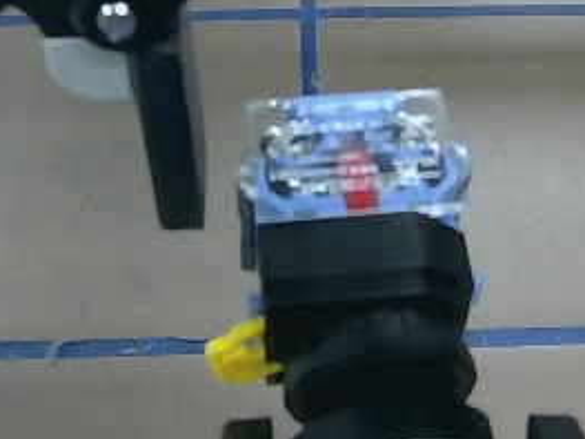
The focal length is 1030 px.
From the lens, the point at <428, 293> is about 16.0 centimetres away.
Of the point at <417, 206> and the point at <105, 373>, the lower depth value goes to the point at <417, 206>.
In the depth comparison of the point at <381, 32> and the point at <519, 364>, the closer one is the point at <519, 364>.
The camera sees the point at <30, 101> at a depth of 62.8 centimetres.
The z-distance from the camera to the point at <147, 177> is 59.5 centimetres.
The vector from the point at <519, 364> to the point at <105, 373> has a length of 20.6 centimetres.
